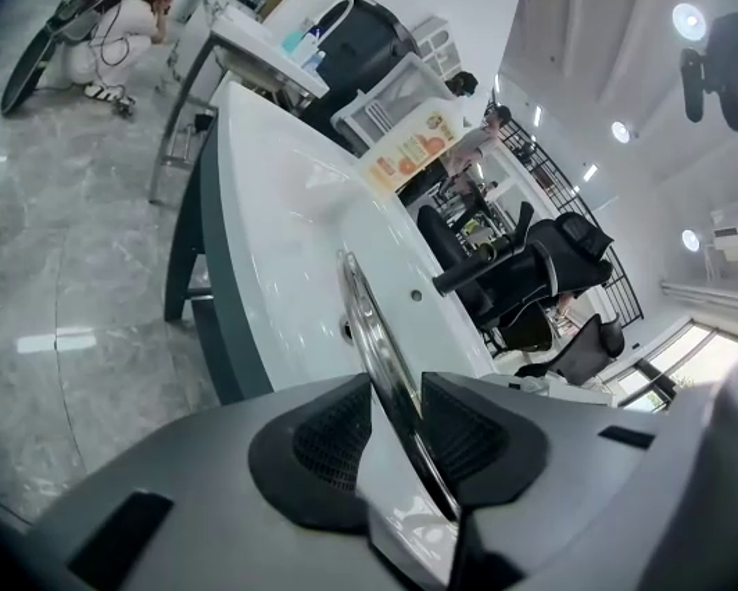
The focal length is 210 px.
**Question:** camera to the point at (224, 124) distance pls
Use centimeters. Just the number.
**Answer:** 16.0

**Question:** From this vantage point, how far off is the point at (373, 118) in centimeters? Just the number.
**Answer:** 82.5

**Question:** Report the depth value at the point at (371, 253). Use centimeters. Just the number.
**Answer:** 38.9

